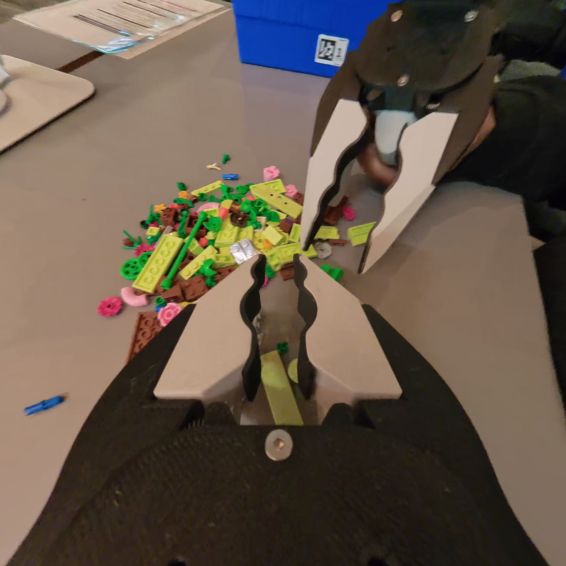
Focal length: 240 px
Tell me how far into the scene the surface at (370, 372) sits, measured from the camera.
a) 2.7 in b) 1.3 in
a) 2.7 in
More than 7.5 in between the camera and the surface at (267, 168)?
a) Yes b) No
a) Yes
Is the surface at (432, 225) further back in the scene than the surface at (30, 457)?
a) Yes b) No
a) Yes
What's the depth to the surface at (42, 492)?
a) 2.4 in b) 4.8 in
b) 4.8 in
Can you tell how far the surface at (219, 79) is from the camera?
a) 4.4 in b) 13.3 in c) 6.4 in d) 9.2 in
b) 13.3 in
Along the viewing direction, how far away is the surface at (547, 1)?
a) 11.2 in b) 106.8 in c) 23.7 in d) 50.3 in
d) 50.3 in
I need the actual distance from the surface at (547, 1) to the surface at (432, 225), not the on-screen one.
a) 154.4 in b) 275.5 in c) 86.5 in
c) 86.5 in
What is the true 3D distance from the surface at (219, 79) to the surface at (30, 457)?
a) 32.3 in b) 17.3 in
b) 17.3 in
